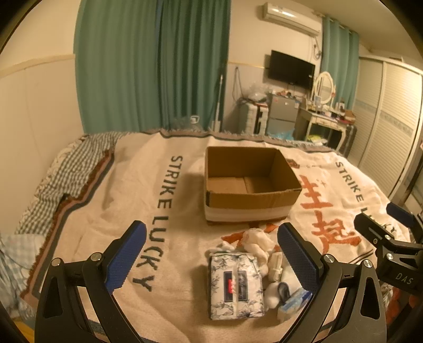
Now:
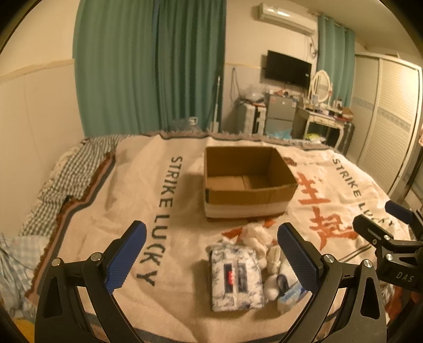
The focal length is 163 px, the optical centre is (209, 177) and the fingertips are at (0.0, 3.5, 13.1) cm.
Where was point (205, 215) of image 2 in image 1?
[205, 218]
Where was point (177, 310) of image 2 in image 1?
[175, 316]
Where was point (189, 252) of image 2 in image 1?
[188, 256]
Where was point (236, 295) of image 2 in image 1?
[236, 304]
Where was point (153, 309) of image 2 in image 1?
[150, 315]
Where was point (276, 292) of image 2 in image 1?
[277, 300]
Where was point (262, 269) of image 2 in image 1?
[263, 276]
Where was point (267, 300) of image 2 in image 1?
[268, 308]
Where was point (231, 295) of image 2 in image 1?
[231, 303]
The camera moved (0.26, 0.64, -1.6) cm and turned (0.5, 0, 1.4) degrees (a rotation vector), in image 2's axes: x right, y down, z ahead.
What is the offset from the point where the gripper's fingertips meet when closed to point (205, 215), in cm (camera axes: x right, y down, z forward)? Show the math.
Same point in image 1: (205, 218)
Lens distortion: small
Without the rotation = (205, 218) rotated by (-0.5, 0, -1.4) degrees = (206, 220)
Disparity in y = 220 − 215 = 5 px, too small to triangulate
Depth by eye ≈ 37.1 cm
Right of the camera ≈ -0.9 cm
Down from the camera ≈ 9.0 cm
From the fingertips = (right, down, depth) − fingertips = (-0.9, 9.0, 37.1) − (0.0, 3.5, 13.1) = (-0.9, 5.5, 24.0) cm
Between the fingers? no
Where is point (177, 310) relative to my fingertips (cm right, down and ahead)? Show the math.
Same point in image 1: (175, 316)
Lens distortion: too large to triangulate
Depth by eye ≈ 20.5 cm
Right of the camera ≈ -5.5 cm
Down from the camera ≈ 22.8 cm
From the fingertips = (right, down, depth) − fingertips = (-5.5, 22.8, 20.5) − (0.0, 3.5, 13.1) = (-5.5, 19.3, 7.4) cm
Between the fingers? no
